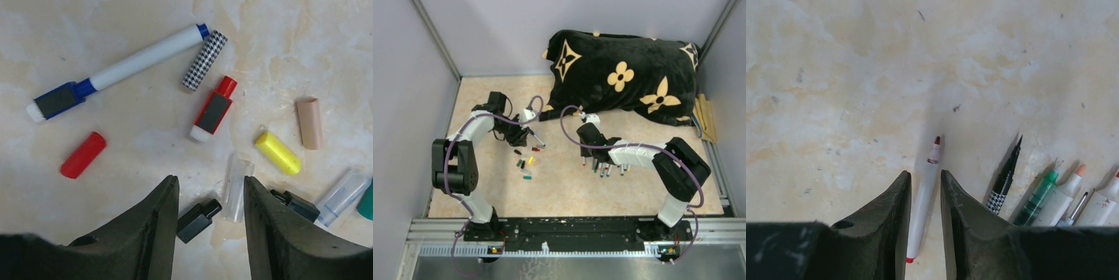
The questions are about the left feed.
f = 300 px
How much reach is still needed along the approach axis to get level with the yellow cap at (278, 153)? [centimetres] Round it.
Estimated 4 centimetres.
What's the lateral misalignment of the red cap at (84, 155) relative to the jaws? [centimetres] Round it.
Something like 8 centimetres to the left.
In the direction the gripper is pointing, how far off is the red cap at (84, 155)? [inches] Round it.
Approx. 1 inch.
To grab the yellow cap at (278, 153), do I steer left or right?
Should be right.
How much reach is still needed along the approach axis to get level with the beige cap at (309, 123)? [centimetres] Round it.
5 centimetres forward.
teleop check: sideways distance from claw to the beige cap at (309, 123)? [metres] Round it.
0.06 metres to the right or so.
